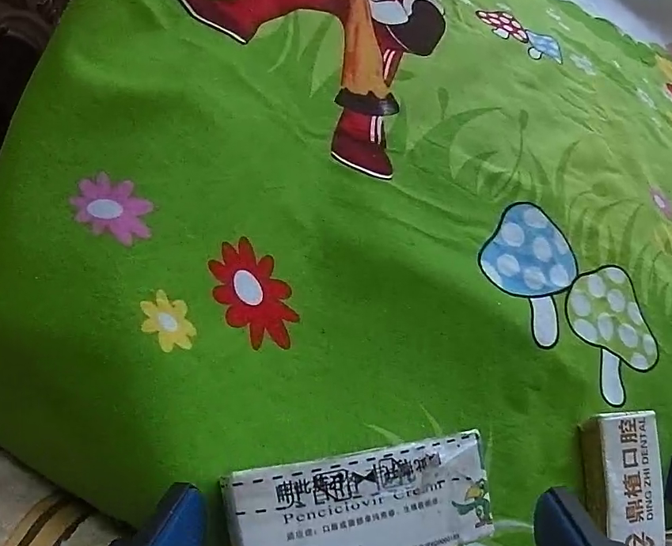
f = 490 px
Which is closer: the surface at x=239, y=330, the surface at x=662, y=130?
From the camera's viewpoint, the closer of the surface at x=239, y=330 and the surface at x=662, y=130 is the surface at x=239, y=330.
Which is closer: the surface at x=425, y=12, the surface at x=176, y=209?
From the camera's viewpoint, the closer of the surface at x=425, y=12 and the surface at x=176, y=209 is the surface at x=176, y=209.
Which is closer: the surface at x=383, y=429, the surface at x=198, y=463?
From the camera's viewpoint, the closer of the surface at x=383, y=429 and the surface at x=198, y=463 is the surface at x=198, y=463.
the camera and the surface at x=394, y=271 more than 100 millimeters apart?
yep
